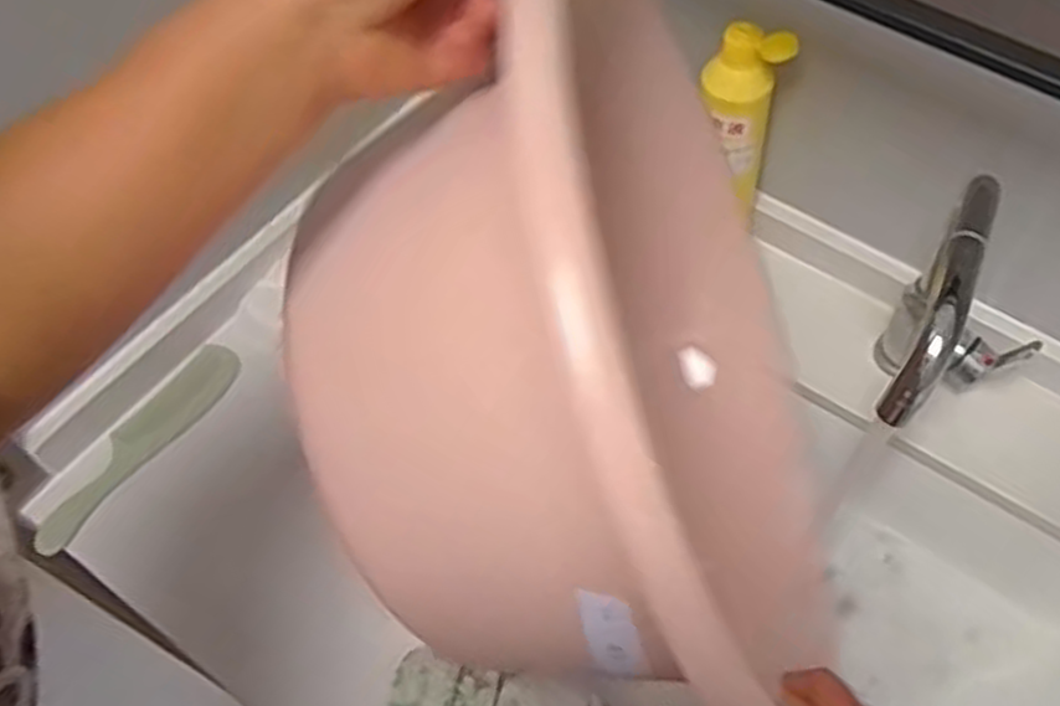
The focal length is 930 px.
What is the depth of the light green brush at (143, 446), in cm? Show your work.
Opposite edges: (31, 543), (233, 350)
Physical size parallel to the image plane ≈ 22.8 cm
Apparent size = √((233 - 31)² + (543 - 350)²) = 279 px
Distance = focal length · physical size / apparent size = 930 · 22.8 / 279 = 76.0 cm
